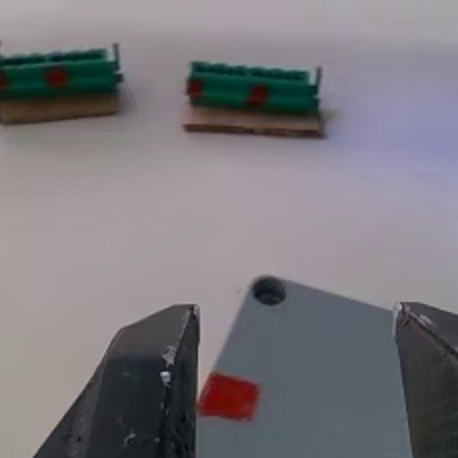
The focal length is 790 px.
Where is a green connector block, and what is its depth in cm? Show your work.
Pixel: (215, 87)
Edges: (186, 84), (316, 92)
Apparent size = sqrt((316 - 186)**2 + (92 - 84)**2) = 130 px
True size ~ 4.6 cm
Depth = focal length * true size / apparent size = 790 * 4.6 / 130 = 28.0 cm
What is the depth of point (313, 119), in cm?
28.6
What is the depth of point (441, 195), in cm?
26.6
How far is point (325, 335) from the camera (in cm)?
16.2
